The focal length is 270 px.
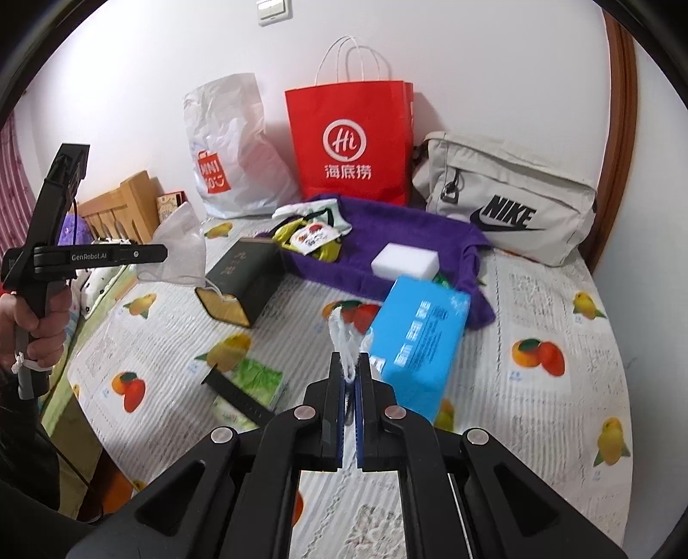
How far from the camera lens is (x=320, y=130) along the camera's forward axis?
0.44 m

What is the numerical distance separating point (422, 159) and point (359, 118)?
0.15m

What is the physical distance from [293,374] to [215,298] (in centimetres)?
13.9

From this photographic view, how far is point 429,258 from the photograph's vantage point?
0.33 m

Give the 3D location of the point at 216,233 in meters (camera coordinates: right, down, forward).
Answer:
(-0.299, -0.132, 0.532)

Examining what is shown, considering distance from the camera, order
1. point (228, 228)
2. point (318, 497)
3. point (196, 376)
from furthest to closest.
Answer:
1. point (228, 228)
2. point (196, 376)
3. point (318, 497)

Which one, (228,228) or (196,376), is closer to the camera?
(196,376)

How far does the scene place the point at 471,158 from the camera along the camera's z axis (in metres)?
0.37

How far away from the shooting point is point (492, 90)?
0.37 meters

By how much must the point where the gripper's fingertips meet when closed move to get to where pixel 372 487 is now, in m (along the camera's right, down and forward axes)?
(0.019, 0.134, 0.057)

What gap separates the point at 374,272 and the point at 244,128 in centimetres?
37.5

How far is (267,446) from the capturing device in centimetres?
6.1

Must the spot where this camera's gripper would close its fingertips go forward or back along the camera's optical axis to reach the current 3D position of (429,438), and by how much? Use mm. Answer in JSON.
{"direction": "back", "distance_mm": 64}

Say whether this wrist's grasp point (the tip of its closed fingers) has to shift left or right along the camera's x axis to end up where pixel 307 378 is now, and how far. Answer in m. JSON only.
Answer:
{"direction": "left", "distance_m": 0.047}

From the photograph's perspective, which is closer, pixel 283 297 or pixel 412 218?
pixel 283 297

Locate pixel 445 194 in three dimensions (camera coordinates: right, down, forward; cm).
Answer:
(17.0, -17.4, 42.6)

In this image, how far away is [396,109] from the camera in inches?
14.84

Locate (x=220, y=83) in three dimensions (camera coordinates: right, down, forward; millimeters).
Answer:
(-241, -390, 335)

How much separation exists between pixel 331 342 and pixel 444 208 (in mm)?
312

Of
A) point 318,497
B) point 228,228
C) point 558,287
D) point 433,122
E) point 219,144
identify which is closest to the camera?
point 318,497

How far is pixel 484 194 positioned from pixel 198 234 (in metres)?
0.42

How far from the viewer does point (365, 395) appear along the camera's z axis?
89mm

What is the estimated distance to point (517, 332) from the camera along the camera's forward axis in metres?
0.29

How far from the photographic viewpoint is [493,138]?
1.287ft

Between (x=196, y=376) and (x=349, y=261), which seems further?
(x=349, y=261)

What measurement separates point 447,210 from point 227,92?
0.47 metres

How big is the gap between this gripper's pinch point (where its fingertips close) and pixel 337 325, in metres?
0.02
